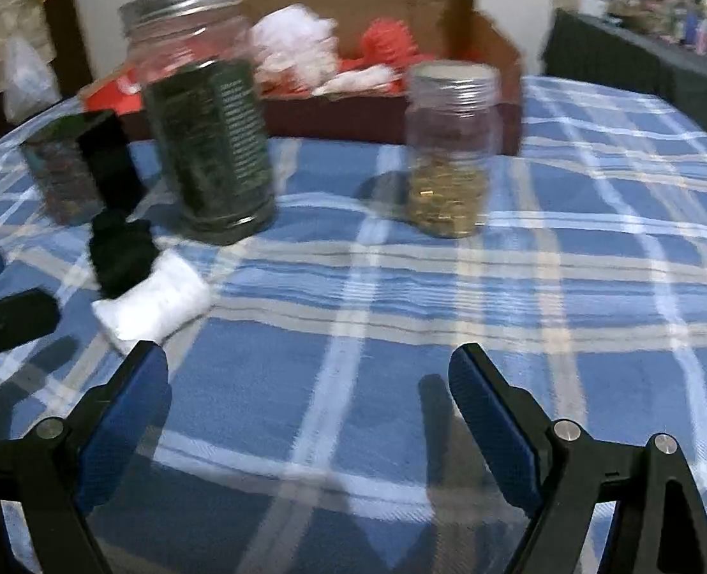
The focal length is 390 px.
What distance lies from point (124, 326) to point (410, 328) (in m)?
0.11

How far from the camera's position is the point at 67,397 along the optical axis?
0.13 m

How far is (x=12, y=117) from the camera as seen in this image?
889mm

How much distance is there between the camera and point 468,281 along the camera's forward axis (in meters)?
0.17

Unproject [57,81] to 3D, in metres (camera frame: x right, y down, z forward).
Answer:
(-1.173, -0.799, 1.079)

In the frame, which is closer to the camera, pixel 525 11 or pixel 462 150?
pixel 462 150

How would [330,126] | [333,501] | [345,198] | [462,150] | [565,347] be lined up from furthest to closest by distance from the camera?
[330,126]
[345,198]
[462,150]
[565,347]
[333,501]

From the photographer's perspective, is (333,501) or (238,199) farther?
(238,199)

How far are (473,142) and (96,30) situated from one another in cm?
179.6

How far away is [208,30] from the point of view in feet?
0.41

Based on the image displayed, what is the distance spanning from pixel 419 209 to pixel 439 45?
34.0cm

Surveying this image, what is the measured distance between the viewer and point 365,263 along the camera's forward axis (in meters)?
0.18

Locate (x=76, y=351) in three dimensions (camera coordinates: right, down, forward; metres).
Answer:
(-0.121, 0.033, 0.143)

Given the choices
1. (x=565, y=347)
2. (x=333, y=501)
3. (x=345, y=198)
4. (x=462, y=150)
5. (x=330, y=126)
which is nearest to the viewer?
(x=333, y=501)

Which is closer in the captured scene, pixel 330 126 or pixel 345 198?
pixel 345 198

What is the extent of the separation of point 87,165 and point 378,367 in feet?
0.62

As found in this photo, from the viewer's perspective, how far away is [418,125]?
6.47 inches

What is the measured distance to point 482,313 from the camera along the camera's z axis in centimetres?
15.5

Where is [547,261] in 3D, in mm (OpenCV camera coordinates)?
(91, -9, 169)

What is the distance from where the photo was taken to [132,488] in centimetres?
10.4

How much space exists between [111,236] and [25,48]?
1383 mm

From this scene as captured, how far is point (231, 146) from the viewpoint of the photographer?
0.16m

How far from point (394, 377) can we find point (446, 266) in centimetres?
6.1
